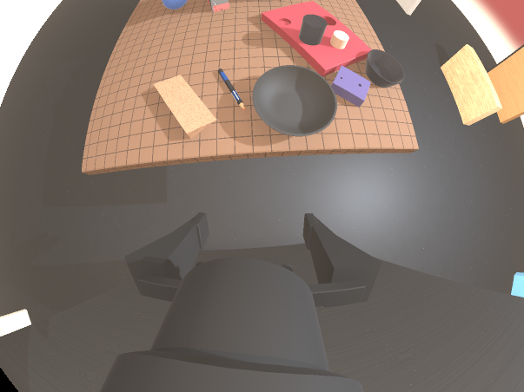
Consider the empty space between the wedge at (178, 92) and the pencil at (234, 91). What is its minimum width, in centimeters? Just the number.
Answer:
4.1
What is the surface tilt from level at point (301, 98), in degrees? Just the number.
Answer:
1
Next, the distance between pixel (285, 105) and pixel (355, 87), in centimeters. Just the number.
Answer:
12.8
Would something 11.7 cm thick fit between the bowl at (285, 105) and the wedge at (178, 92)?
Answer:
Nope.
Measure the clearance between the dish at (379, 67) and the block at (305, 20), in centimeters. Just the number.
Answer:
0.7
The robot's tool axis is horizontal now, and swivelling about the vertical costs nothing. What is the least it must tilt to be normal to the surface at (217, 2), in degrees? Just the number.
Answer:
0
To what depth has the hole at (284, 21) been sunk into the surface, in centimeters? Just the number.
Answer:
0.7
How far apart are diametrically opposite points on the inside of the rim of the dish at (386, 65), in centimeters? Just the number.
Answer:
8.2
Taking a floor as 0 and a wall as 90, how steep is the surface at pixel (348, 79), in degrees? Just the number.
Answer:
0
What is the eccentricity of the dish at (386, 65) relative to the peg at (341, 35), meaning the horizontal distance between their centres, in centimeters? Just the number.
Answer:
10.3
